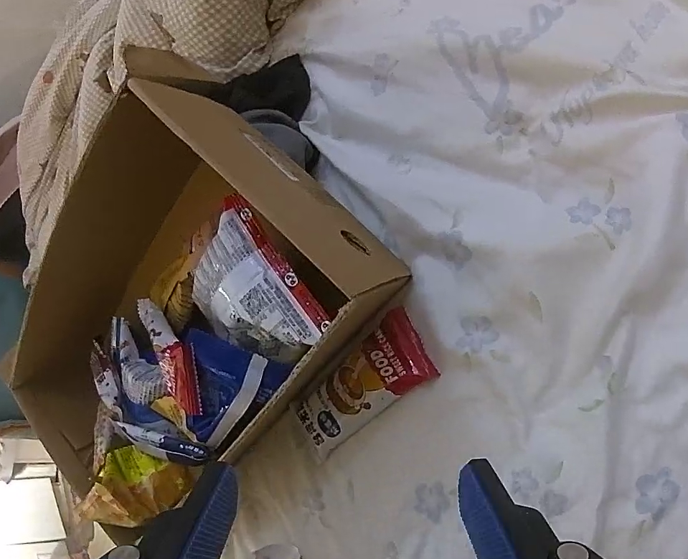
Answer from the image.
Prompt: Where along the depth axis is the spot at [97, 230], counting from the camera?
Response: 27.8 centimetres

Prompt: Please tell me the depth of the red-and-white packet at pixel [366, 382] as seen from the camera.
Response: 23.9 centimetres

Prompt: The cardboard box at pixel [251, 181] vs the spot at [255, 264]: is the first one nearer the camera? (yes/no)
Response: yes

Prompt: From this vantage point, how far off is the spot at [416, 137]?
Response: 25.9 centimetres

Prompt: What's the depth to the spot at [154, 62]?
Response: 25.1 centimetres

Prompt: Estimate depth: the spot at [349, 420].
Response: 24.3 centimetres

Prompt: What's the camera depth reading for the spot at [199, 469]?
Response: 28.6 centimetres

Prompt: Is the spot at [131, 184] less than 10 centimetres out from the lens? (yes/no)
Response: no

